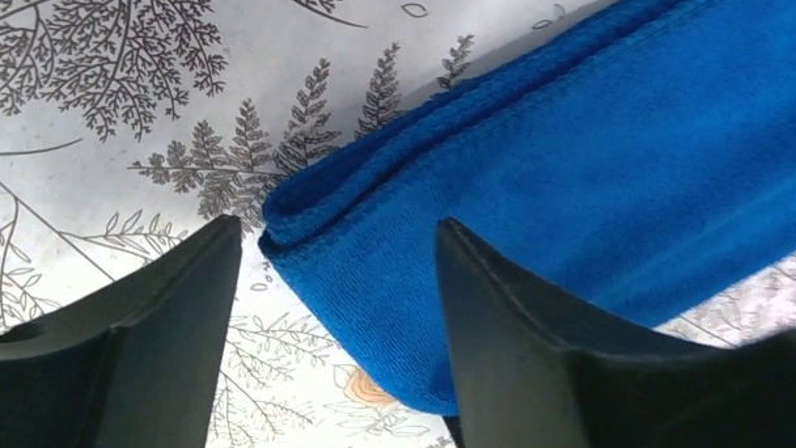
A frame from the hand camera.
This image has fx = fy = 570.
In this wrist-cam shot, is the blue cloth @ (x=677, y=143) on the left or the right side of the fingers?
Answer:
right
Distance the end effector must still advance to draw even with the blue cloth @ (x=677, y=143)? Roughly is fine. Write numbers in words.
Answer:
three centimetres
